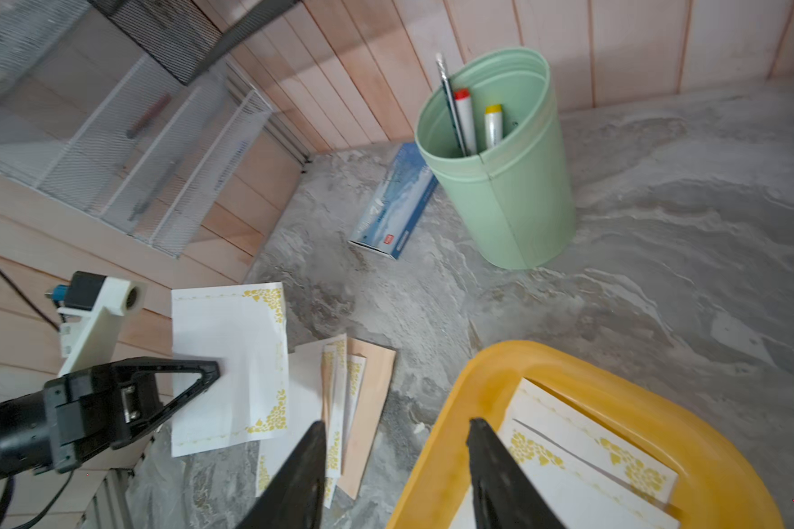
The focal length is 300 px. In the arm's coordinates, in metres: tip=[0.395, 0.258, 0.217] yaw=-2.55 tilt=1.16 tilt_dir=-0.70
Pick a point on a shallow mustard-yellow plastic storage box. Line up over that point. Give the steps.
Shallow mustard-yellow plastic storage box: at (722, 504)
Where the gripper would land: (539, 472)
Offset right in the picture ~ 0.098 m
Offset up in the picture ~ -0.016 m
Picture right, in the arm's axes = (cos(yaw), sin(yaw)) = (cos(-2.55), sin(-2.55)) = (-0.830, -0.558)
Picture up, in the arm's axes = (-sin(yaw), cos(yaw)) = (0.558, -0.830)
Move = offset right * picture right + offset up * picture up = 0.098 * (-0.830, -0.558) + (-0.016) * (0.558, -0.830) = (-0.090, -0.041) m
Goal = tip + move = (0.395, 0.258) + (-0.090, -0.041) = (0.305, 0.217) m
Distance to move = sqrt((-0.090)**2 + (-0.041)**2) = 0.099 m
Already lined up (within 0.02 m)? 0.099 >= 0.02, so no
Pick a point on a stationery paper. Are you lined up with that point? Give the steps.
Stationery paper: at (227, 321)
Where the gripper would land: (539, 472)
Offset right in the picture ~ -0.224 m
Offset up in the picture ~ 0.108 m
Picture right, in the arm's axes = (cos(yaw), sin(yaw)) = (cos(-2.55), sin(-2.55)) = (-0.830, -0.558)
Picture up, in the arm's axes = (-sin(yaw), cos(yaw)) = (0.558, -0.830)
Move = offset right * picture right + offset up * picture up = -0.224 * (-0.830, -0.558) + 0.108 * (0.558, -0.830) = (0.246, 0.035) m
Goal = tip + move = (0.395, 0.258) + (0.246, 0.035) = (0.641, 0.293) m
Distance to move = sqrt(0.246**2 + 0.035**2) = 0.248 m
Lined up (within 0.02 m)? 0.248 >= 0.02, so no
